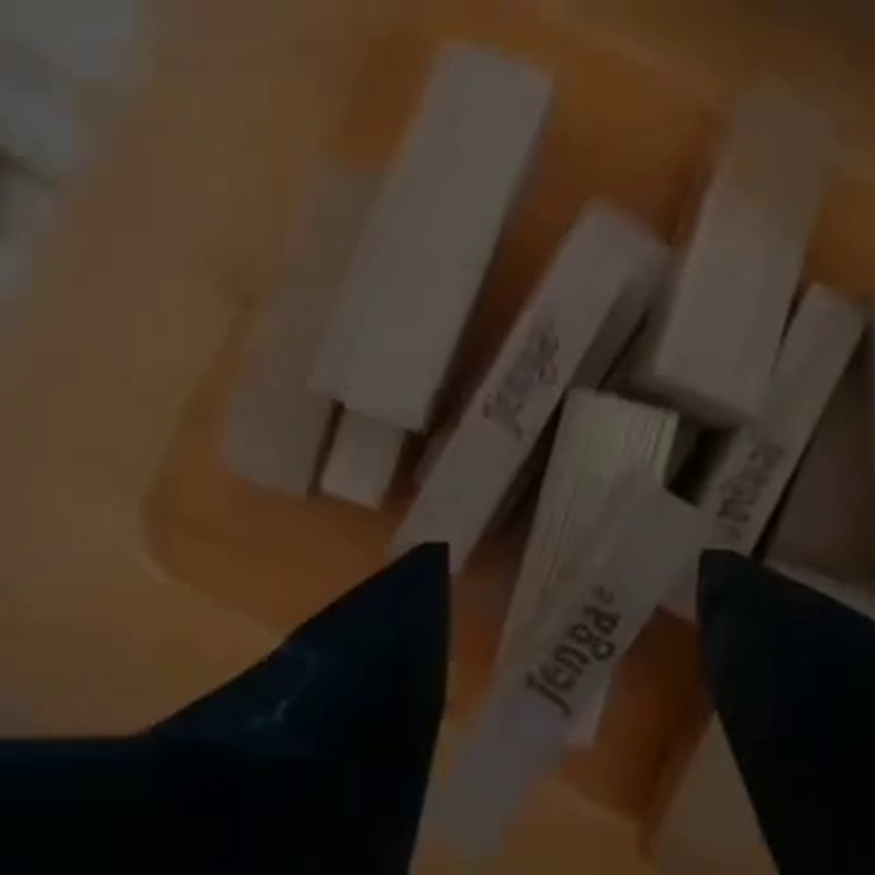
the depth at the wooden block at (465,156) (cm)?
15.2 centimetres
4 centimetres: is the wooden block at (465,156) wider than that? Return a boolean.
false
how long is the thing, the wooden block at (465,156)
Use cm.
7.5 centimetres
